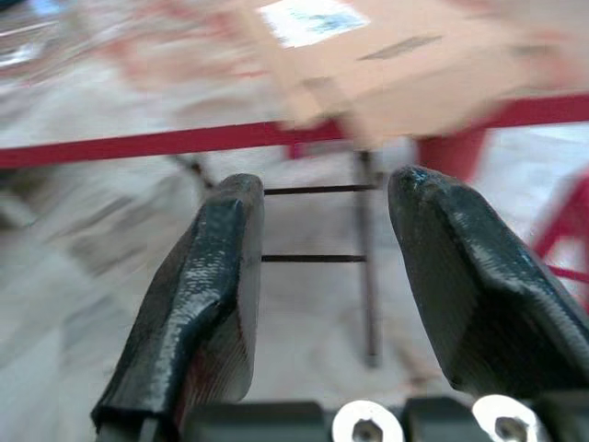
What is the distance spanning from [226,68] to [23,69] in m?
0.27

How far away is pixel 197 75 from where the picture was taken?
287mm

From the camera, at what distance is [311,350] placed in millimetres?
856

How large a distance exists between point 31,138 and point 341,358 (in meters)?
0.73

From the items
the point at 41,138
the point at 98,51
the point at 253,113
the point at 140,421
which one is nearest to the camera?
the point at 140,421

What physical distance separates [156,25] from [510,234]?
1.439 ft

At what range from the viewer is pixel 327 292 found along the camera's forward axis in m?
0.94

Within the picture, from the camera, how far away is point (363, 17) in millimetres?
258

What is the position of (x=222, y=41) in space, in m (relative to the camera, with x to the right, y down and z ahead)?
(-0.063, -0.153, 0.322)

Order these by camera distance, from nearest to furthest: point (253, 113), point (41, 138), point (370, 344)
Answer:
point (253, 113) < point (41, 138) < point (370, 344)

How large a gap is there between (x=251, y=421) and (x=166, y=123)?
0.734 ft

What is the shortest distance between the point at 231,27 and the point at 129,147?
0.16 meters

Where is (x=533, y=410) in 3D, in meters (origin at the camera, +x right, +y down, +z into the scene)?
(0.040, 0.032, 0.061)

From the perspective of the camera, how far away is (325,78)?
21.7 centimetres

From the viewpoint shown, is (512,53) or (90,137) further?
(90,137)

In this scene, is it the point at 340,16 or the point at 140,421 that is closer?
the point at 140,421

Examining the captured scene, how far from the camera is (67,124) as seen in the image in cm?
28.3

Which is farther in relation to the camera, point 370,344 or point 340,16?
point 370,344

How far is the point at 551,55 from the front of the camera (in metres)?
0.20

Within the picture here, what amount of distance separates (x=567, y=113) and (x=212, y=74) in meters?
0.23

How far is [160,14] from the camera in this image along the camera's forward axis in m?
0.42

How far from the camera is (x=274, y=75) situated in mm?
242

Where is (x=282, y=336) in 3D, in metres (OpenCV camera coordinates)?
(-0.027, 0.286, 0.890)
